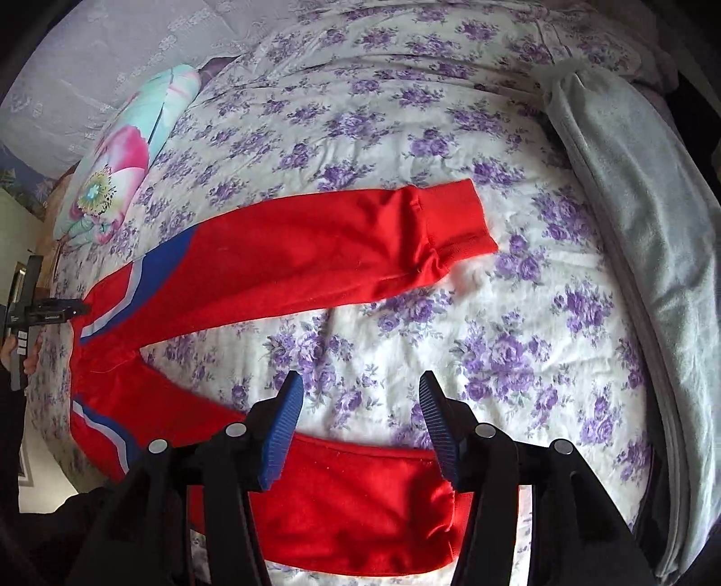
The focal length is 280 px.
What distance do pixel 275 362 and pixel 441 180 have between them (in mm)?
226

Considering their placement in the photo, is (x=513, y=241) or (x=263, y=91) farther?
(x=263, y=91)

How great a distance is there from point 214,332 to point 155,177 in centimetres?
38.2

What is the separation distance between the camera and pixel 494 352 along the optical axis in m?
0.19

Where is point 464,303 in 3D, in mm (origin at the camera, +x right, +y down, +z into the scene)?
(80, -3, 208)

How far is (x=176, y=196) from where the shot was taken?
1.094 feet

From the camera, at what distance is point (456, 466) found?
0.07 meters

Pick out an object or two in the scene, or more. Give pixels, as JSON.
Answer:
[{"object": "grey blanket", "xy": [640, 235]}]

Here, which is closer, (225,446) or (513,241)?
(225,446)

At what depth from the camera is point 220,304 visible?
250 mm

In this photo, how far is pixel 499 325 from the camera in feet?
0.65

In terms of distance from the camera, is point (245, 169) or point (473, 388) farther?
point (245, 169)

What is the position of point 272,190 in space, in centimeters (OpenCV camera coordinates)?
(-10.0, -13.0, 28.2)

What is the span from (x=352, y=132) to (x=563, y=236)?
0.26 m

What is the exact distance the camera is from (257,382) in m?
0.22

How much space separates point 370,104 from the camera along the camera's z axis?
294 mm

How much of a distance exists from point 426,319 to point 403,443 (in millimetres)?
97

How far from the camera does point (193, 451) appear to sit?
0.07 m
